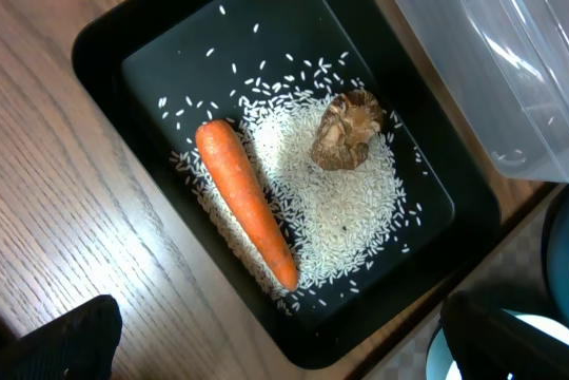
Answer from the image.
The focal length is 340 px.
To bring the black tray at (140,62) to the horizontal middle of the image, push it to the right.
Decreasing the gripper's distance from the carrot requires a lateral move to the left.
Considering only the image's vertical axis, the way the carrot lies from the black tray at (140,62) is down.
